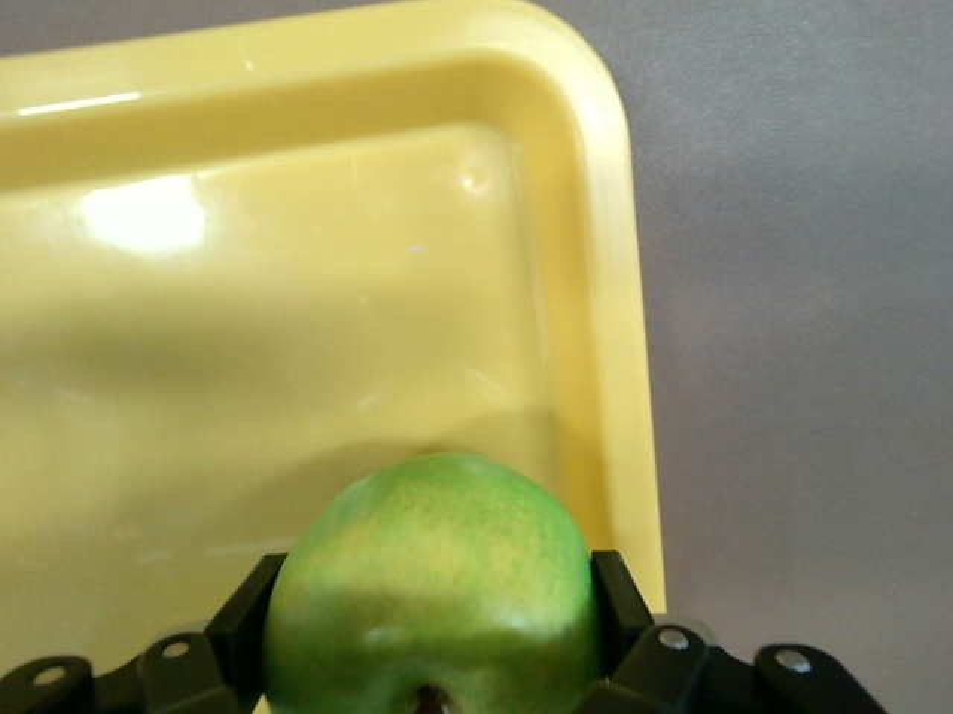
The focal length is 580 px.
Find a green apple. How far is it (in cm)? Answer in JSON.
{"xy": [435, 594], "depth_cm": 10.7}
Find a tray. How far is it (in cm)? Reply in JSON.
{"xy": [316, 249], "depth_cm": 16.8}
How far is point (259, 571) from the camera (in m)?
0.139
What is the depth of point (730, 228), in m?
0.177
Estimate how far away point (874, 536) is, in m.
0.205
